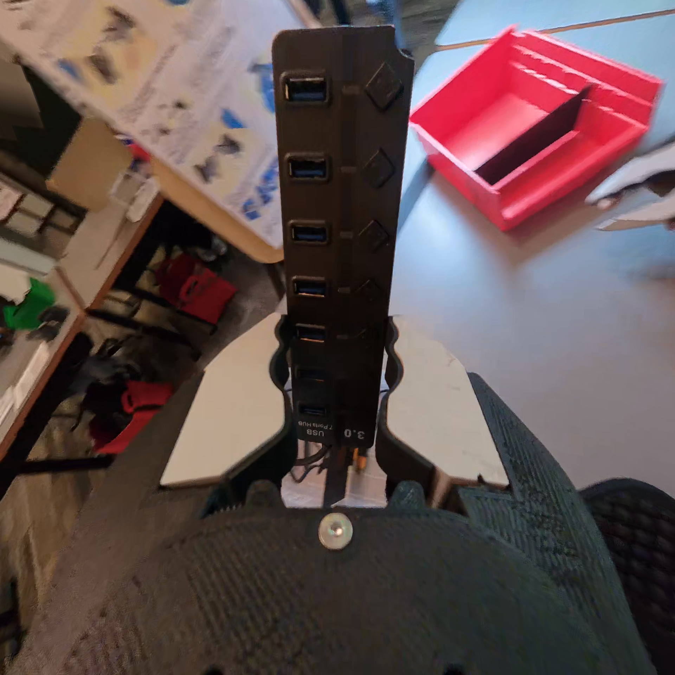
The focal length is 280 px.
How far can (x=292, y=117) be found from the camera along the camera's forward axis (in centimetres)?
9.7

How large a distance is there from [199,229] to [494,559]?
7.966ft

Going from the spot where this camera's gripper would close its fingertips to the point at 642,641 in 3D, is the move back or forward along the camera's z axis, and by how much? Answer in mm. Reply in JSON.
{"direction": "forward", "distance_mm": 138}

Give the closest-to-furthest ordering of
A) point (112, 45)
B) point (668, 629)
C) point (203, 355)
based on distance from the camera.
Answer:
point (668, 629) < point (112, 45) < point (203, 355)

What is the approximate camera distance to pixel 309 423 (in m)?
0.151

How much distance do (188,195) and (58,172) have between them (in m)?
1.226

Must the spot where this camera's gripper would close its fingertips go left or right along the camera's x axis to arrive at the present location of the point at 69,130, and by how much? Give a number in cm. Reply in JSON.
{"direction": "left", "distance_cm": 104.1}

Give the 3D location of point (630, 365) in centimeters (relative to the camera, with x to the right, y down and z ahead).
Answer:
(37.4, 3.6, 36.2)

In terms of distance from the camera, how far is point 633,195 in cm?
41.2

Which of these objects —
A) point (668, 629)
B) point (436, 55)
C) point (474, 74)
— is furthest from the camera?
point (436, 55)

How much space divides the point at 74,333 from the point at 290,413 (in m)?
1.700

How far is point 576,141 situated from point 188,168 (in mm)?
624

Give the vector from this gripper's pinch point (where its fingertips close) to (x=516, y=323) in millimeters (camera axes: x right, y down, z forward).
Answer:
(277, -12, 294)

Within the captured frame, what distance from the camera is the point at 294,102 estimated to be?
0.095m

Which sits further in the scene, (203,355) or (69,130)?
(203,355)

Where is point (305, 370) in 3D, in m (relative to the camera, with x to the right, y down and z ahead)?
(-0.015, 0.016, 0.138)

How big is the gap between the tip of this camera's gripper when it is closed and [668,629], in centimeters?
45.9

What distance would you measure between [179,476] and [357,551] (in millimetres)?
41

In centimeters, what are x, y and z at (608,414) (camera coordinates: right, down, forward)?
(34.2, 9.8, 35.8)

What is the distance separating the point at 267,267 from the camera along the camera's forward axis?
1.857 m

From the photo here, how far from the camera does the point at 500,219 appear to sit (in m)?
0.452

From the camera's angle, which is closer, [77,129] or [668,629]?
[668,629]

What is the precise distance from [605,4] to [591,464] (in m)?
0.808

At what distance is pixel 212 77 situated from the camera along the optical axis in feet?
1.289

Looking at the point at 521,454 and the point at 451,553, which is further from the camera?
the point at 521,454

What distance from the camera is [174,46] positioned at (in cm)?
36.8

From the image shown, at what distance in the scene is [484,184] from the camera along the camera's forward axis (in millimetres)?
420
